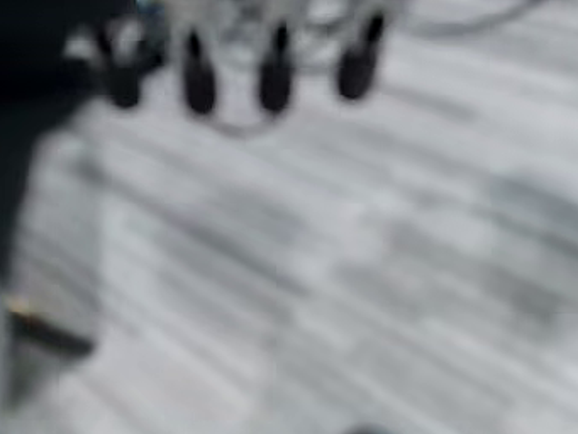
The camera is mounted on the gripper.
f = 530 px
Question: Along the viewing direction, how far away is the spot at (56, 409)?
[a] 0.301 meters
[b] 1.410 meters
[c] 0.139 meters
[d] 0.652 meters
Answer: [d]

Question: Which of the spot at (16, 351) and the spot at (27, 131) is at the front, depth-wise?
[a] the spot at (27, 131)
[b] the spot at (16, 351)
Answer: [a]

Question: Find which of the spot at (51, 172) and the spot at (394, 150) lies farther from the camera.
[a] the spot at (51, 172)
[b] the spot at (394, 150)
Answer: [a]

Question: depth of the spot at (75, 333)
[a] 0.636 meters
[b] 1.623 meters
[c] 1.016 meters
[d] 2.592 meters
Answer: [a]

Question: At what distance from the camera does the spot at (53, 83) appear?
[a] 0.116 meters
[b] 0.051 meters
[c] 0.077 meters
Answer: [c]

